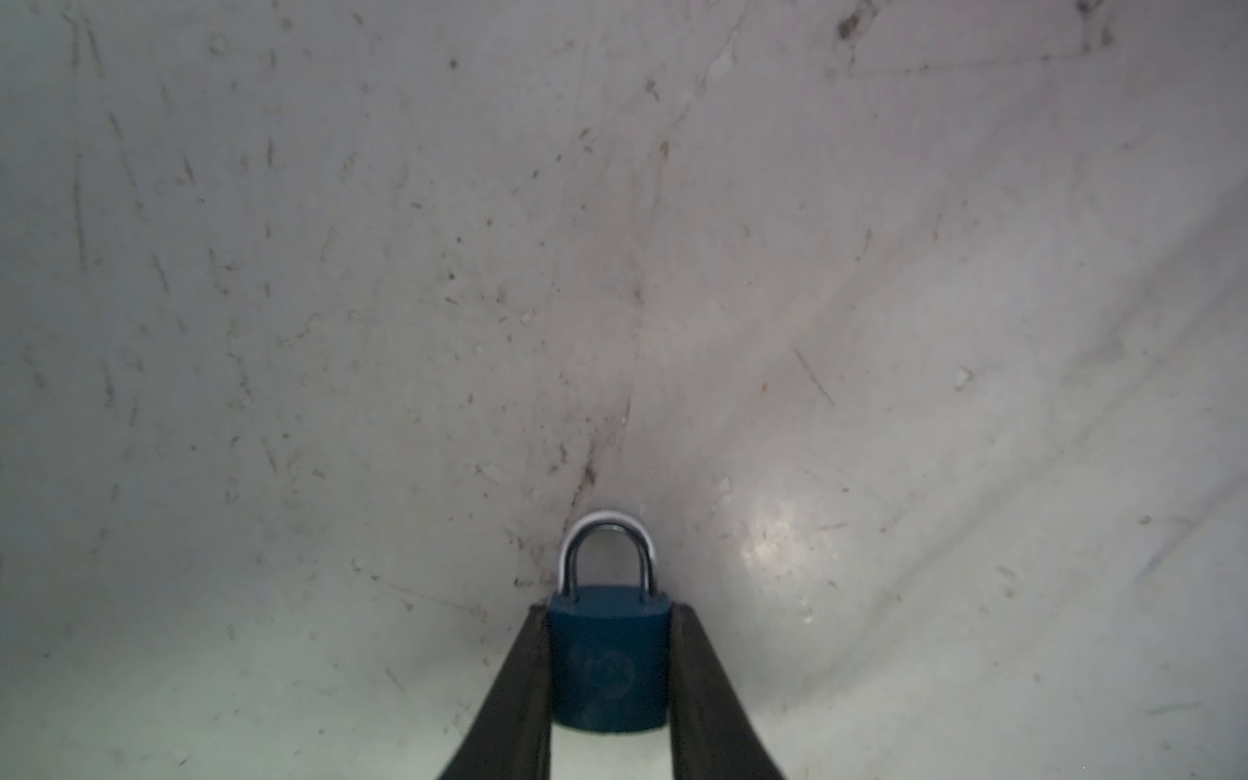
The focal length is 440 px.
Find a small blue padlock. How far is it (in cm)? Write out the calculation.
Position in the image: (608, 621)
Edge pixels: (548, 621), (669, 621)
Apparent span = 669 - 548 = 121 px
Real span ≈ 2.3 cm
Depth = focal length · real span / apparent span = 440 · 2.3 / 121 = 8.4 cm
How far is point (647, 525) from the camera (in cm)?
9.5
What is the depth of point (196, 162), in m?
0.089
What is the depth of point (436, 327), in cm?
9.2
